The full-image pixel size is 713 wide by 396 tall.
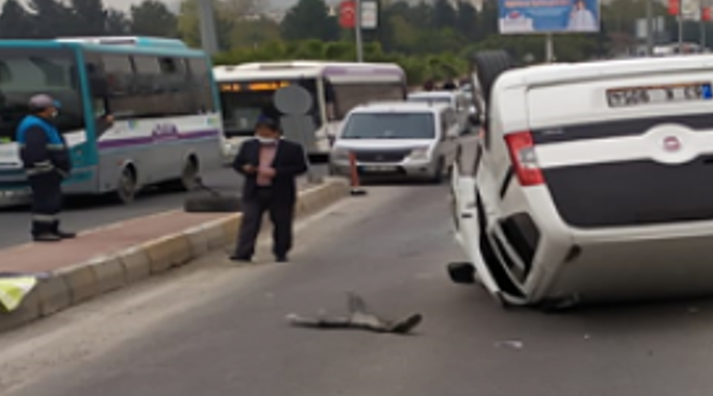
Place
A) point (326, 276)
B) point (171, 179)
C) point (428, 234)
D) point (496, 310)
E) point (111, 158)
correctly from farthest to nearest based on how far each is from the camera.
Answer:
point (171, 179) > point (111, 158) > point (428, 234) > point (326, 276) > point (496, 310)

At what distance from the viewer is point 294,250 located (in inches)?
543

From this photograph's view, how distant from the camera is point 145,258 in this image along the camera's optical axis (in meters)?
12.0

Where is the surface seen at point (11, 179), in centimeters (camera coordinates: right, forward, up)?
(-528, 1957, 31)

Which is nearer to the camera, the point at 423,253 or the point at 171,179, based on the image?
the point at 423,253

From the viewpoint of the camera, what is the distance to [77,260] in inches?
444

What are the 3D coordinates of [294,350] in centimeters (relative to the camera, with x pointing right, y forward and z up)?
(-37, 775, -93)

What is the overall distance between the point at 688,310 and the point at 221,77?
23163 millimetres

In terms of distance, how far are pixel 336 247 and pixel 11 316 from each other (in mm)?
5202

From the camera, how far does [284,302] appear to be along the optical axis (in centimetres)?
988

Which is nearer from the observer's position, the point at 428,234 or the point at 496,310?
the point at 496,310

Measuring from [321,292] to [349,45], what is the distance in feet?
154

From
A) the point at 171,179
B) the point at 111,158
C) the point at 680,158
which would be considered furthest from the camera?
the point at 171,179

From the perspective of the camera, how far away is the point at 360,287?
10500mm

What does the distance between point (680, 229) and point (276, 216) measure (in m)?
5.97

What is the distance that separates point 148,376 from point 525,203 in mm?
2398

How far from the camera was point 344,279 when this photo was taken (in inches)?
436

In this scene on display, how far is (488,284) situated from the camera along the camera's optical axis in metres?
8.74

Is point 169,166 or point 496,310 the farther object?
point 169,166

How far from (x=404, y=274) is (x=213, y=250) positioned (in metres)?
3.55

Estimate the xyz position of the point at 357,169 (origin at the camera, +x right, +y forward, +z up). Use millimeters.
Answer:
(40, 23486, 557)

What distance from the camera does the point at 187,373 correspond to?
7253 millimetres

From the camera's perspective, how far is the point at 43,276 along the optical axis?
389 inches
